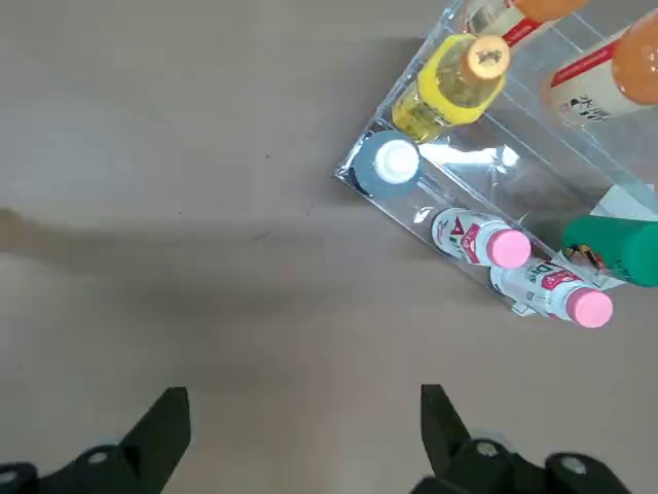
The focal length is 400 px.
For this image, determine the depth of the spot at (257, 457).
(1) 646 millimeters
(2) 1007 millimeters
(1)

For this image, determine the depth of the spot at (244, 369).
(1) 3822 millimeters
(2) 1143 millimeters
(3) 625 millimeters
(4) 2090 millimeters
(3)

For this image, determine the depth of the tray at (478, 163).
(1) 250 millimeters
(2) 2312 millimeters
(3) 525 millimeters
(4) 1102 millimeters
(3)

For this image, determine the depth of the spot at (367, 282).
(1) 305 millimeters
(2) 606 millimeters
(2)

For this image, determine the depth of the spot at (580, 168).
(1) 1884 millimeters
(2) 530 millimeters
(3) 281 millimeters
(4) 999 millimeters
(2)

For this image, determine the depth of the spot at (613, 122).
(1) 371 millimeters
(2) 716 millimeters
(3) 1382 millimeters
(1)

